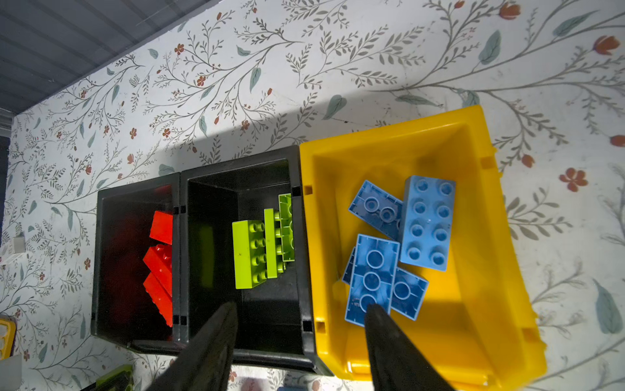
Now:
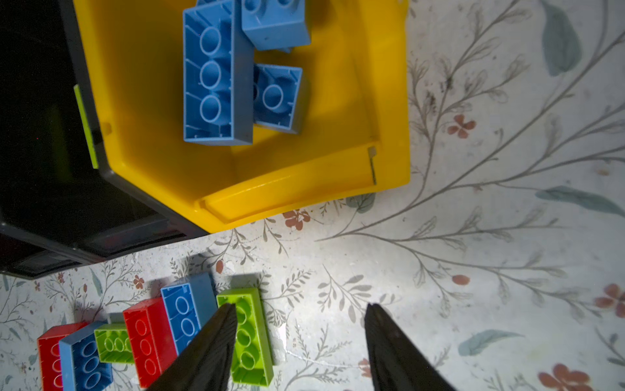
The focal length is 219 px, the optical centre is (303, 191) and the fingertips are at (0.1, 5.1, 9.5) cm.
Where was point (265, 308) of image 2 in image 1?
out of view
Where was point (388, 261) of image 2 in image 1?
out of view
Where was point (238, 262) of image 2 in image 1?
[334, 387]
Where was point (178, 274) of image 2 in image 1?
[273, 380]
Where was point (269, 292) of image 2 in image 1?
out of view
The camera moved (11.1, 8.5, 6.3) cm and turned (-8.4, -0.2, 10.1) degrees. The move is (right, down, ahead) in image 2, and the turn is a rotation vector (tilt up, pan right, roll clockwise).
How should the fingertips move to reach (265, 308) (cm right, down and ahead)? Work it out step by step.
Same point in image 1: out of view, so can't triangulate
Depth ≈ 16.8 cm
Right of the camera ≈ -2.9 cm
Down from the camera ≈ 8.3 cm
From the fingertips = (right, down, depth) - fingertips = (-2.9, 8.3, 16.8) - (0.1, 5.1, 9.5) = (-3.0, 3.2, 7.3) cm
Would closing now pinch that exact spot? no
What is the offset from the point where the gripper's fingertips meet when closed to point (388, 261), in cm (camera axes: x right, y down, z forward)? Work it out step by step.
Same point in image 1: out of view, so can't triangulate
Depth ≈ 13.6 cm
Right of the camera ≈ 5.3 cm
Down from the camera ≈ 4.0 cm
From the fingertips = (right, down, depth) - fingertips = (5.3, 4.0, 13.6) - (0.1, 5.1, 9.5) = (5.2, -1.1, 4.1) cm
Would closing now pinch that exact spot? no
